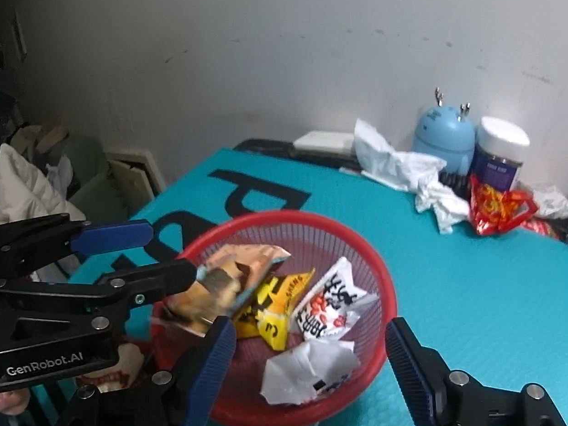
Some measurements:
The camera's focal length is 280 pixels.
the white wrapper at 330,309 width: 5.3 cm
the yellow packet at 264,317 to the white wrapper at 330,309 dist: 4.9 cm
